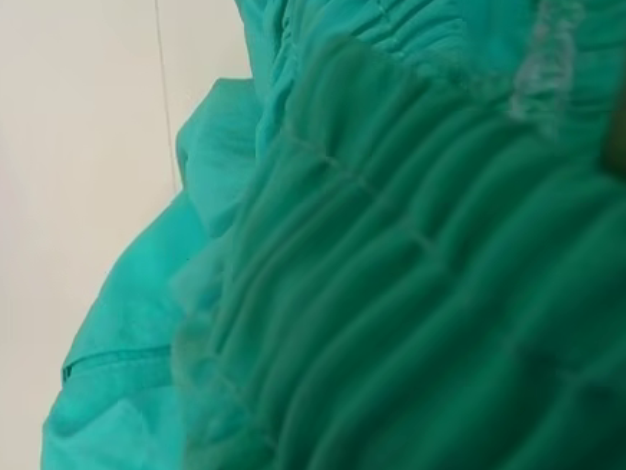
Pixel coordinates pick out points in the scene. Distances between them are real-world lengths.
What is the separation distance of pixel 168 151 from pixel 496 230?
0.651 feet

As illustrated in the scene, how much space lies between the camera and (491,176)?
0.244 feet

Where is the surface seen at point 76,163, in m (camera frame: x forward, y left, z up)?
(0.279, 0.119, 0.036)

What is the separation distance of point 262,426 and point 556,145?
54 mm

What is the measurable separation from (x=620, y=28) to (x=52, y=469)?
0.574 ft

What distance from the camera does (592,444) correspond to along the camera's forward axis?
0.212ft

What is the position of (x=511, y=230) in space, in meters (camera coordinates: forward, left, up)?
(0.070, -0.024, 0.000)

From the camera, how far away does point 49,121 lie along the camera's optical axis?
294 millimetres

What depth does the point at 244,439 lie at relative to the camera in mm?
72

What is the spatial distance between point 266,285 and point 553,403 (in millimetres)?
39

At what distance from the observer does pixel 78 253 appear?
27.4cm

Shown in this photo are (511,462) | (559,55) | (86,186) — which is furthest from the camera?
(86,186)

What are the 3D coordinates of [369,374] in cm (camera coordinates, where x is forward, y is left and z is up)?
(6.7, -0.7, -1.7)

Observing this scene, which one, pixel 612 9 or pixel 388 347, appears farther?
pixel 612 9

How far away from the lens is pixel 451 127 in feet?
0.262

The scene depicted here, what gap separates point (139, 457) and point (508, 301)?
11.9cm

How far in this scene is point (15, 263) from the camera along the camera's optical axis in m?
0.300

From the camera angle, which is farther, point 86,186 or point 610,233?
point 86,186

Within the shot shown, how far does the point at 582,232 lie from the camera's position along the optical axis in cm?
6.8

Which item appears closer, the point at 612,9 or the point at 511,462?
the point at 511,462

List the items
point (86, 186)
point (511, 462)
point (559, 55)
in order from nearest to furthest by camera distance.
point (511, 462), point (559, 55), point (86, 186)

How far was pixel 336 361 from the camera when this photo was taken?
0.227ft

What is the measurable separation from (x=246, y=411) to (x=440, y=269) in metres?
0.031
